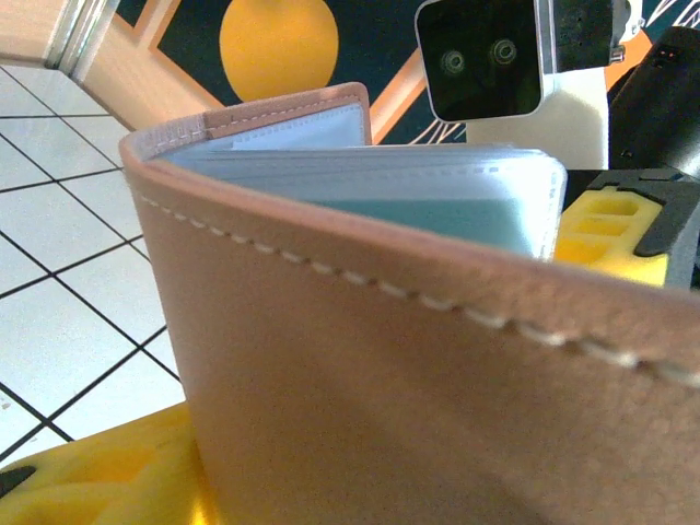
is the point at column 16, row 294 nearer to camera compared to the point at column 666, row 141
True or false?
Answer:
False
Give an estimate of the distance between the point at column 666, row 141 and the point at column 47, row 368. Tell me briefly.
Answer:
Just about 40.5 cm.
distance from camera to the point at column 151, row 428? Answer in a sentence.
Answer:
The depth is 7.7 cm.
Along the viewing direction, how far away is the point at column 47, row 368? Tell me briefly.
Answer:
31.9 cm, roughly.
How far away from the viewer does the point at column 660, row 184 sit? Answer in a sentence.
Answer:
The camera is 11.2 cm from the point at column 660, row 184.
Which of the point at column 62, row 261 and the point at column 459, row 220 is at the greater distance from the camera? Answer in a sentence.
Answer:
The point at column 62, row 261 is farther.
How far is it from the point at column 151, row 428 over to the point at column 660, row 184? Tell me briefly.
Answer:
Around 13.2 cm.
